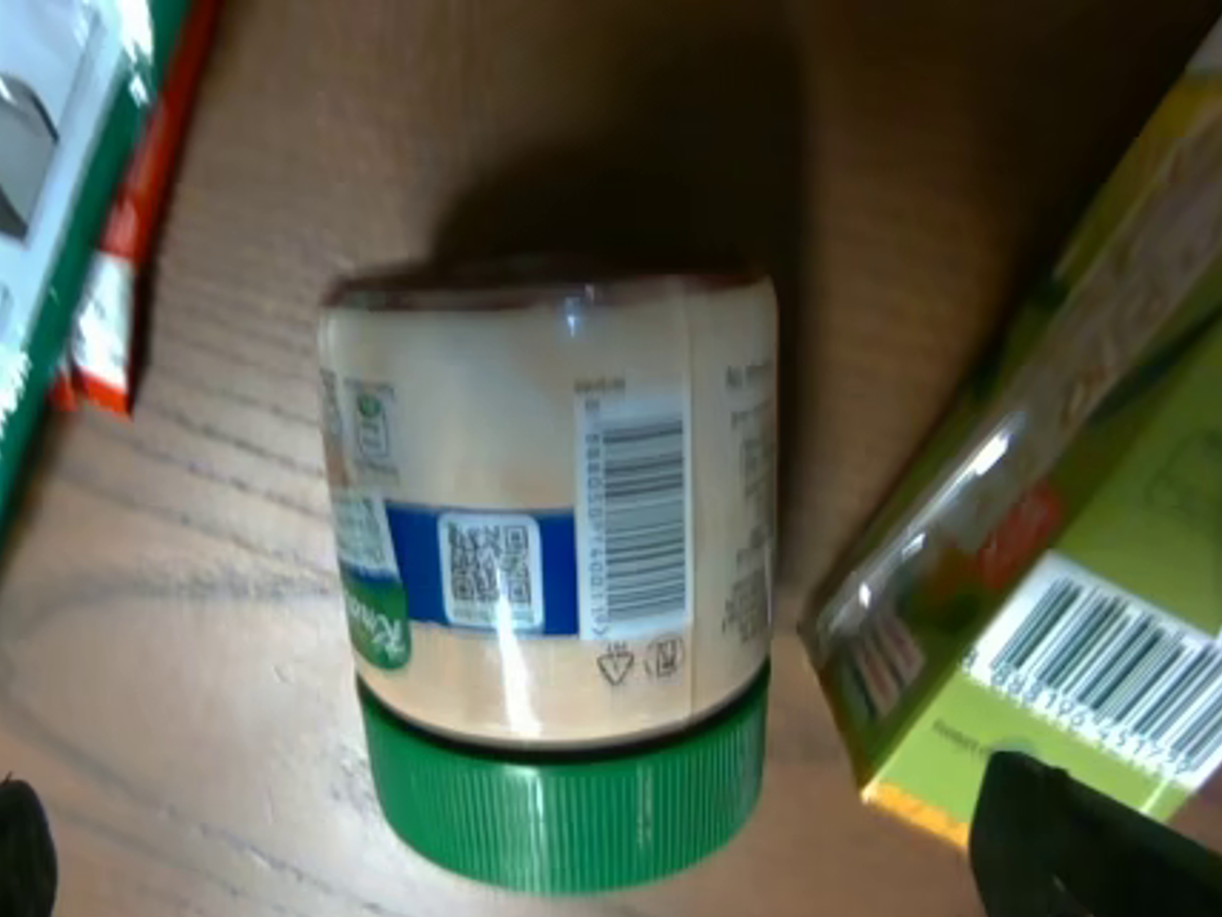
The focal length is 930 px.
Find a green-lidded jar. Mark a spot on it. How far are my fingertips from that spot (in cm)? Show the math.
Where the fingertips would meet: at (489, 851), depth: about 9.5 cm
Green-lidded jar: at (552, 398), depth: about 10.6 cm
Ahead = object depth - fingertip depth = 10.6 - 9.5 = 1.1 cm
Right of the fingertips: about 0.7 cm
Down from the fingertips: about -4.8 cm
Straight-line distance = sqrt(ahead^2 + right^2 + down^2) = sqrt(1.1^2 + 0.7^2 + (-4.8)^2) = 5.0 cm
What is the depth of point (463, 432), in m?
0.11
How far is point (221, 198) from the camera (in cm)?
17.0
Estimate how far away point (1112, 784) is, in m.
0.12
